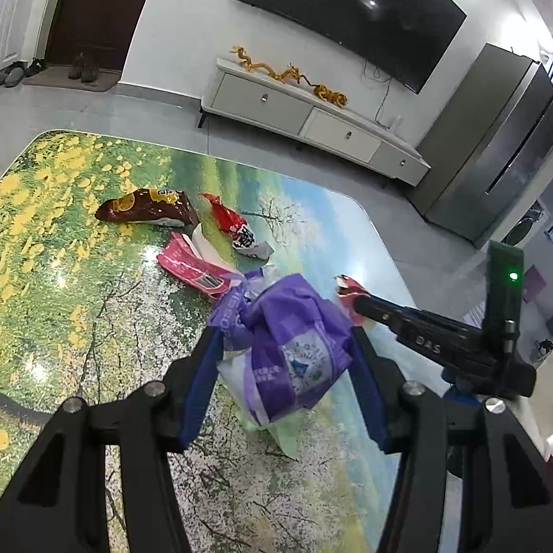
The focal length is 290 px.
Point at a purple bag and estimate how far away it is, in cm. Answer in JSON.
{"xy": [298, 334], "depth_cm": 10.9}
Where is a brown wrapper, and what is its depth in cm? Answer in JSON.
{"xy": [166, 208], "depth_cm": 27.6}
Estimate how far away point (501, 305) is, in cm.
16.9
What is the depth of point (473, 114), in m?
1.800
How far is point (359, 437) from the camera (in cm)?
22.2
